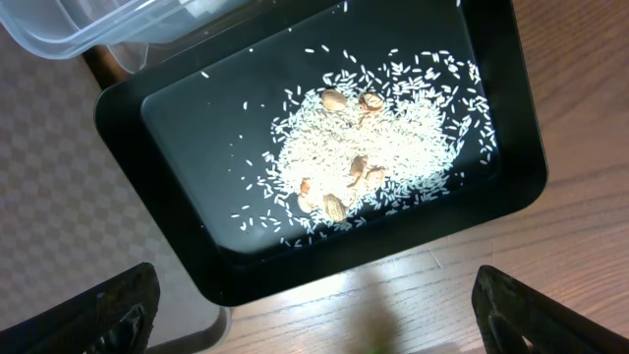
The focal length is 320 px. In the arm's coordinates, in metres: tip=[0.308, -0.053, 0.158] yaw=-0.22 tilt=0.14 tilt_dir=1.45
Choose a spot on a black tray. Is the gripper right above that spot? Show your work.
Black tray: pixel (173, 118)
Spot straight below the gripper: (315, 161)
Error right in the image ≈ -0.111 m
Error up in the image ≈ 0.034 m
Image right, in the arm's axes = (cos(yaw), sin(yaw)) = (cos(-0.22), sin(-0.22)) = (0.976, -0.218)
Image up, in the arm's axes = (-sin(yaw), cos(yaw)) = (0.218, 0.976)
Move = error right × image right + error up × image up = -0.111 × (0.976, -0.218) + 0.034 × (0.218, 0.976) = (-0.101, 0.057) m
Goal = tip + move = (0.308, -0.053) + (-0.101, 0.057) = (0.207, 0.004) m
Distance to move = √((-0.101)² + 0.057²) = 0.116 m
Lined up (within 0.02 m)? 0.116 ≥ 0.02, so no
